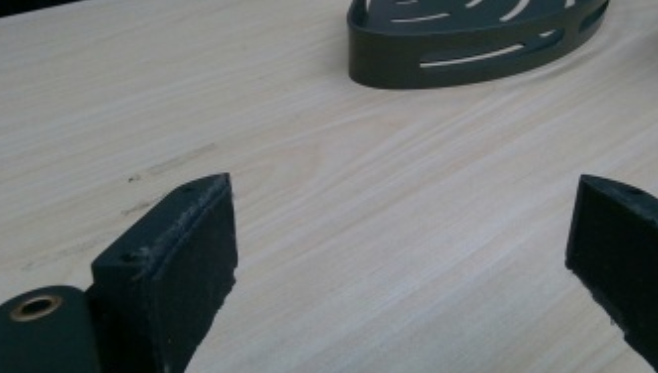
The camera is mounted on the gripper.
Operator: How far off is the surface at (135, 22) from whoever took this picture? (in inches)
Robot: 16 in
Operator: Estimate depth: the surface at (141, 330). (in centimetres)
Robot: 7 cm
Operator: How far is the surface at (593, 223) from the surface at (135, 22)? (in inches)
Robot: 17 in
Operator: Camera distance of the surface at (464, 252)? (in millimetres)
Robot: 194 mm
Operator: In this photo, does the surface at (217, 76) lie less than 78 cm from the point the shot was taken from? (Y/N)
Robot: Y
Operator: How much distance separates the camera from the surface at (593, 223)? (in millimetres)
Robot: 85 mm
